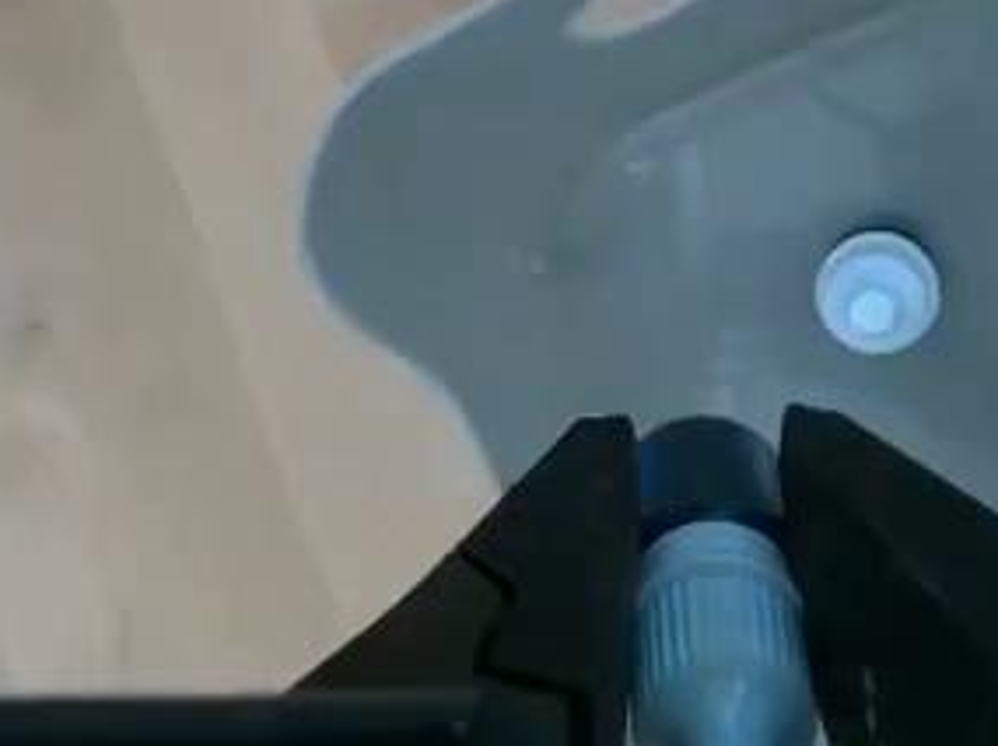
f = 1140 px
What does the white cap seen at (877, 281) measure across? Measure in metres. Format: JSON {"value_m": 0.017}
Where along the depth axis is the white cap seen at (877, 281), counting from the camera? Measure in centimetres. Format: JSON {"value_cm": 15.5}
